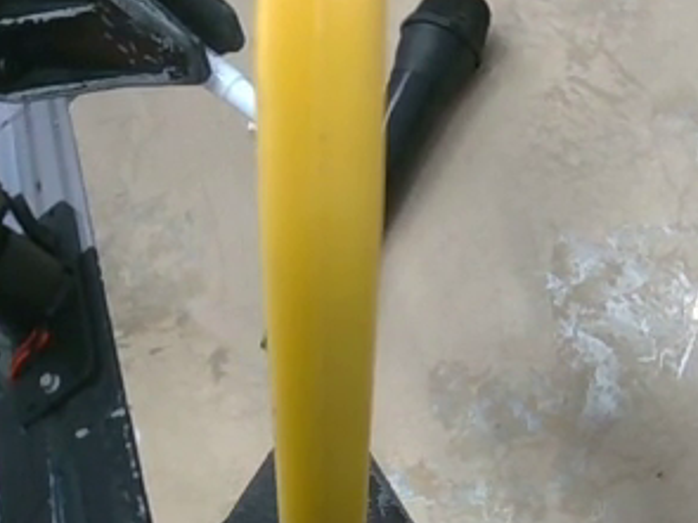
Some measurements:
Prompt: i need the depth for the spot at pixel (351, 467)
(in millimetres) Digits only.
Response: 72

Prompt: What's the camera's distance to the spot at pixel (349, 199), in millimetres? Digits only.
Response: 61

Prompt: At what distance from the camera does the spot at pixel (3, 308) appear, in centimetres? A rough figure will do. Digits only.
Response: 63

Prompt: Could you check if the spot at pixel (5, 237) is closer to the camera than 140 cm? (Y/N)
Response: Y

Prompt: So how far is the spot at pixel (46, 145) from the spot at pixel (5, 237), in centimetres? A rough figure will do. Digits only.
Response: 23

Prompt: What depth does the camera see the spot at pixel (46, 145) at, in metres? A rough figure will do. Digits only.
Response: 0.82

